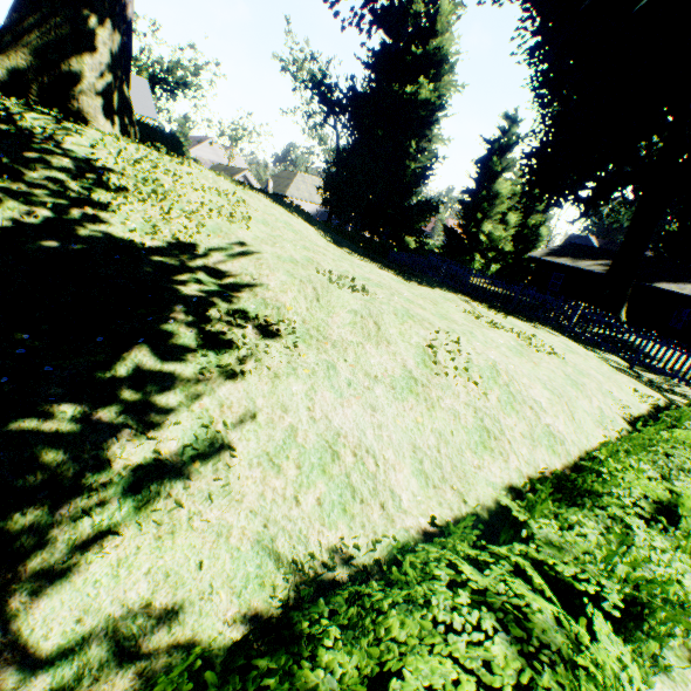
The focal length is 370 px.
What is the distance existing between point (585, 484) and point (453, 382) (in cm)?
334

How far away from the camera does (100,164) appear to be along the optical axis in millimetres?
8756

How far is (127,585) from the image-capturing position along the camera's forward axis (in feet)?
10.4

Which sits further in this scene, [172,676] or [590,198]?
[590,198]

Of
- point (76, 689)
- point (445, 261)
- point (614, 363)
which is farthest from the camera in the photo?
point (445, 261)

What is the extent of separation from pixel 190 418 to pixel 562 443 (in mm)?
6436

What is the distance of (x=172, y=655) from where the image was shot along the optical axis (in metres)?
2.80

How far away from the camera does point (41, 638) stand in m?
2.76

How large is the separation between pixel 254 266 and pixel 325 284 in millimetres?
1463

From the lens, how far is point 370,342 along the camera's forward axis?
6.70 metres

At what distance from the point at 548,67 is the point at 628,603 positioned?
33.3m

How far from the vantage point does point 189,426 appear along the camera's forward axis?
444 cm

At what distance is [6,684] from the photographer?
2.44 meters

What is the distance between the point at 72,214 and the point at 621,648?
9264 mm

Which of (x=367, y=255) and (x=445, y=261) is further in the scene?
(x=445, y=261)

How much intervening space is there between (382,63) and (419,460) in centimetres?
4278

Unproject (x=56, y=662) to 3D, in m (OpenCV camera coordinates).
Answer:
(-2.04, 2.24, 2.67)

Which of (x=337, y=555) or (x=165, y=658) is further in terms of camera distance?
(x=337, y=555)

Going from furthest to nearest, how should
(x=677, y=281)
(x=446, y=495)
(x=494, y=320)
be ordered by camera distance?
(x=677, y=281) → (x=494, y=320) → (x=446, y=495)

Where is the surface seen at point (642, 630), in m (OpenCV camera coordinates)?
(1.73, 1.66, 2.16)

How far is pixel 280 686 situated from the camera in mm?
1474

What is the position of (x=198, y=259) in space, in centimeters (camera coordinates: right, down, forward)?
(-292, -171, 749)

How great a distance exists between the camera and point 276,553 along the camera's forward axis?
150 inches
